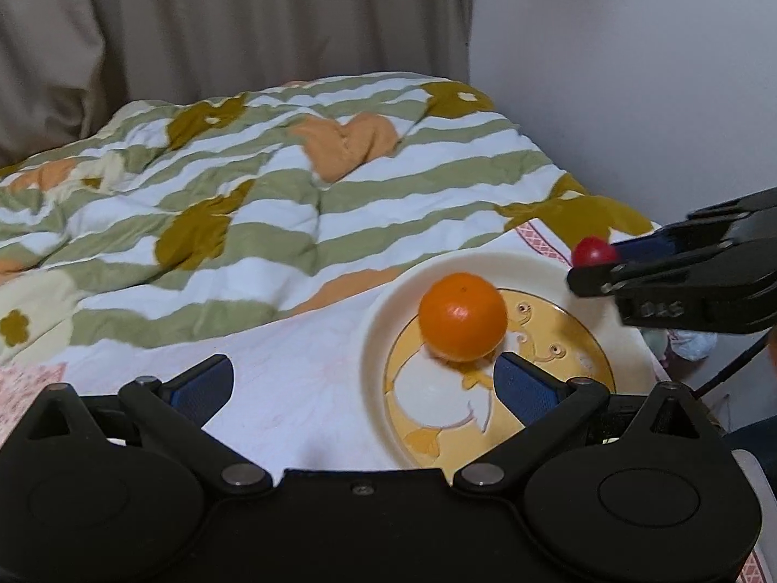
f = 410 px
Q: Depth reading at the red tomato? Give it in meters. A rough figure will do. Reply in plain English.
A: The camera sees the red tomato at a depth of 0.21 m.
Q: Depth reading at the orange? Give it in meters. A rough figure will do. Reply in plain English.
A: The camera sees the orange at a depth of 0.24 m.
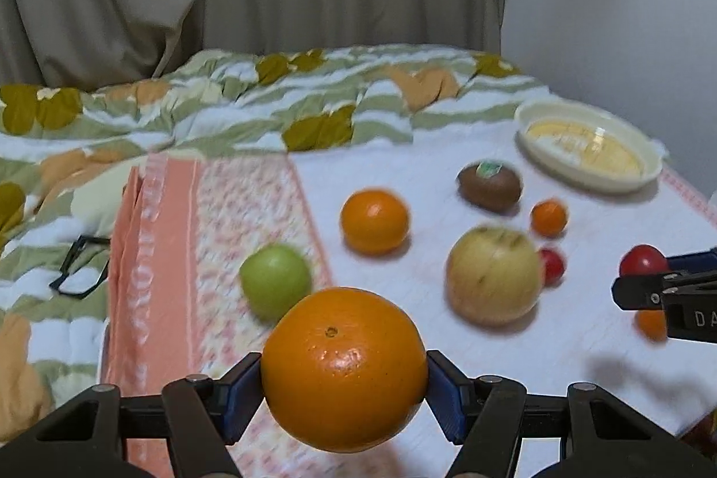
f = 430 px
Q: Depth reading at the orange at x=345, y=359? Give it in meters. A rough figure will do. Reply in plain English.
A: The camera sees the orange at x=345, y=359 at a depth of 0.12 m.
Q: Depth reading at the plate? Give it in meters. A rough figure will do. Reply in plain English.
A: The camera sees the plate at a depth of 0.48 m.
